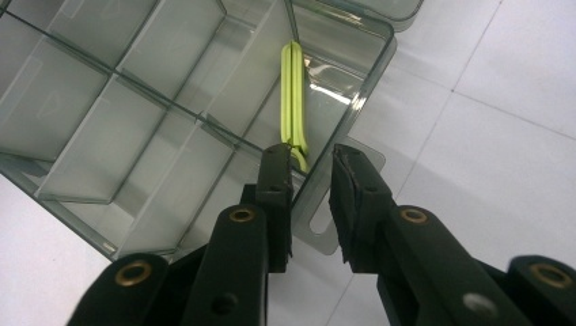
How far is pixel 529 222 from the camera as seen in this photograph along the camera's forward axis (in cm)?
12.2

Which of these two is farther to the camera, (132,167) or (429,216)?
(132,167)

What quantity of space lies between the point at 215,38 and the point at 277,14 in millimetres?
60

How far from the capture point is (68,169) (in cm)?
13.0

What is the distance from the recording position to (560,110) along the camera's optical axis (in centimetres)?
12.8

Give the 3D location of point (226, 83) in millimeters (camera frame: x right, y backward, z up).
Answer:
(-24, -117, 31)

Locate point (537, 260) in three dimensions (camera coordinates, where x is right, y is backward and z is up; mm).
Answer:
(51, -60, -20)

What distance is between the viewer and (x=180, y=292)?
0.201 feet

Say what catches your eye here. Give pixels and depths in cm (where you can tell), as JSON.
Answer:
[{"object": "thin yellow-green clip", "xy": [295, 94], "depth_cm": 13.8}, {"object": "box wall", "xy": [345, 129]}]

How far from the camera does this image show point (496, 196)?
0.126 m

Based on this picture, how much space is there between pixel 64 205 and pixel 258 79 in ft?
0.345

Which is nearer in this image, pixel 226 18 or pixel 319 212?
pixel 319 212

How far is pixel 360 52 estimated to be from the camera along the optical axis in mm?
151

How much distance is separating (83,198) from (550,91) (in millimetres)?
224

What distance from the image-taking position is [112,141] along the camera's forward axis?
5.64 inches

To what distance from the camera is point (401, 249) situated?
0.062 metres

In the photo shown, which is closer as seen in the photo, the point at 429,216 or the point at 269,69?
the point at 429,216

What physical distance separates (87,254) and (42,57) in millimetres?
103
